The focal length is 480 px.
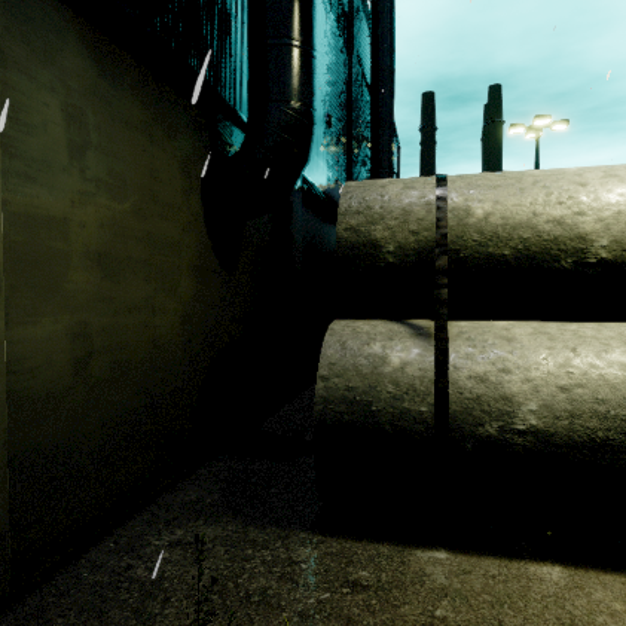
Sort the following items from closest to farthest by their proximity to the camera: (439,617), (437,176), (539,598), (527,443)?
(439,617) < (539,598) < (527,443) < (437,176)

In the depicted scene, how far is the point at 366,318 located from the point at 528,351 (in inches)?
73.9

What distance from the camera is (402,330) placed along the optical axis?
4.88m

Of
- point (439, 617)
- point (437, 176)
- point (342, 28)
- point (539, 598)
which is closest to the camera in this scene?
point (439, 617)

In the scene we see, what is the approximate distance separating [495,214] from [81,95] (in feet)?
14.0

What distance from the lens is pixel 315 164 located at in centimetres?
1320

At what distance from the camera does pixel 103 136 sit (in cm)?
471

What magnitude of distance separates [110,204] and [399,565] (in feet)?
14.3

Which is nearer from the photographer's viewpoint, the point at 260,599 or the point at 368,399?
the point at 260,599

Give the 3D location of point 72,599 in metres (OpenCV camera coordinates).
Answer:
(-1.78, 2.12, 3.50)

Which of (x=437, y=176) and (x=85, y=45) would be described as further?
(x=437, y=176)

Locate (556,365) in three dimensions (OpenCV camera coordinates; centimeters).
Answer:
(214, 45, 422)

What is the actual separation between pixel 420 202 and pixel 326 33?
1150 cm

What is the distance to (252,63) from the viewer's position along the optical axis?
6.56 metres

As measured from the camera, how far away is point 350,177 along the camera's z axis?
17810mm

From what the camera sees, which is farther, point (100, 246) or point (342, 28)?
point (342, 28)

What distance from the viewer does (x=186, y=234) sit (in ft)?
20.8

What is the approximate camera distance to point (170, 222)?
5939 mm

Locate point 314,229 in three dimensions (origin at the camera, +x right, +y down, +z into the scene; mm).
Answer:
(38, -2311, 13114)

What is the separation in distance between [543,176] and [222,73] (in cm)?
498

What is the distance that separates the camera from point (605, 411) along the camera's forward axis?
12.9 ft

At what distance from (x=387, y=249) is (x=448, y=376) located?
5.40 ft

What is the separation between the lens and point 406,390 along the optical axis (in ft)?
14.3
